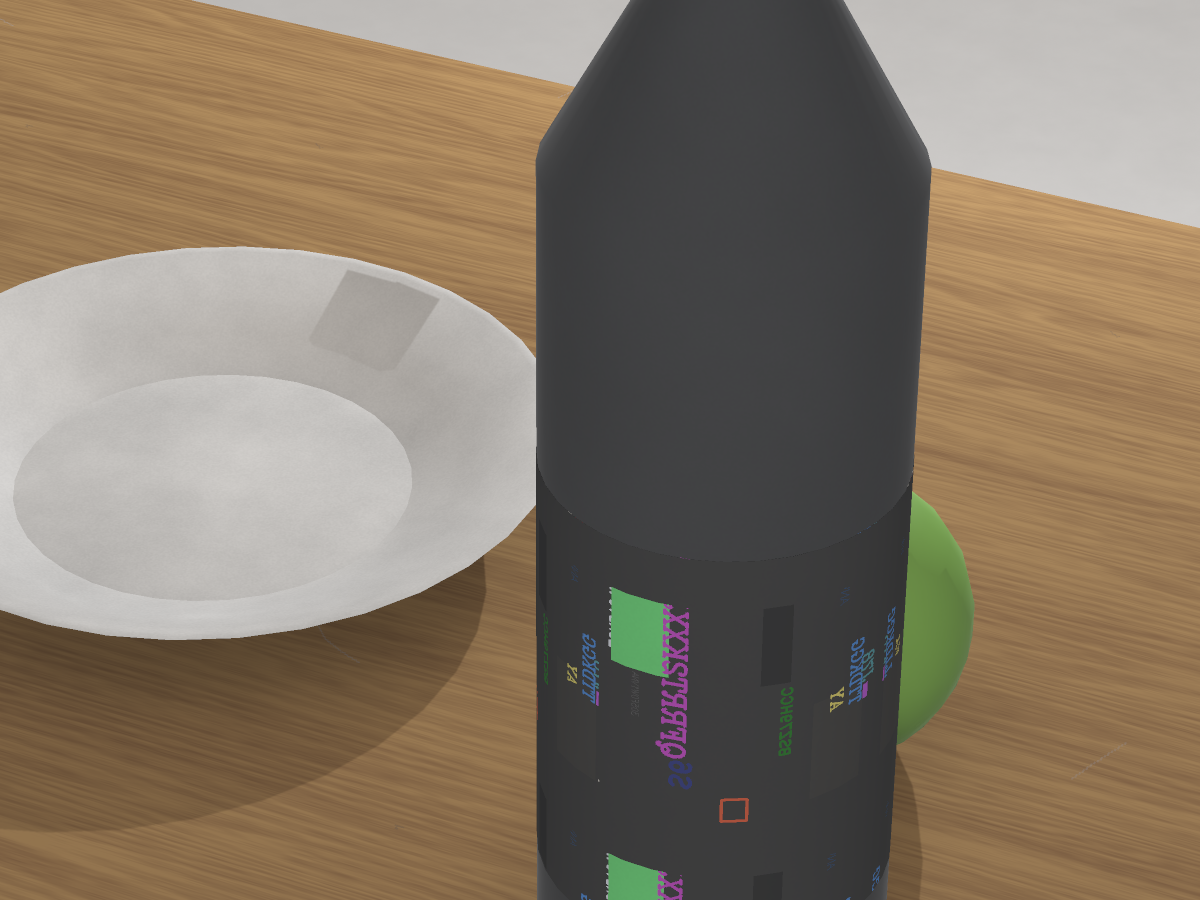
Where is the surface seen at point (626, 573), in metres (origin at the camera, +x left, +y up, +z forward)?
(-0.006, -0.028, 0.914)

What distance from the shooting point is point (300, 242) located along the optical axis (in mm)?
1315

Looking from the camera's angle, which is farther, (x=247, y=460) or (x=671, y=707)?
(x=247, y=460)

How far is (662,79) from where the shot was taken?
0.86m

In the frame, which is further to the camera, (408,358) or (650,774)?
(408,358)

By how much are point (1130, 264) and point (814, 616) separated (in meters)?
0.42

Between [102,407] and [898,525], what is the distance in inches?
14.63

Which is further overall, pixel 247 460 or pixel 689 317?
pixel 247 460

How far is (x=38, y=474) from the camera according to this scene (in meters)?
1.20

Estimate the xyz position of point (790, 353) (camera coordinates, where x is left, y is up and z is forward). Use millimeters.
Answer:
(-41, 21, 875)

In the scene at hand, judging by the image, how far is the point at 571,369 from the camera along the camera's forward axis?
0.90 metres

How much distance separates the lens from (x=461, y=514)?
1.17 meters

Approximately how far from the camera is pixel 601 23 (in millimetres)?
2856

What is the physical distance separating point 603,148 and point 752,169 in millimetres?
34

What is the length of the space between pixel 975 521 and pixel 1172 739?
0.11m

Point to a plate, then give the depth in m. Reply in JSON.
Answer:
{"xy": [250, 441], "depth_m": 1.212}

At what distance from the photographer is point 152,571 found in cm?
115.6

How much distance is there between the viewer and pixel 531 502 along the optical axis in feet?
3.78
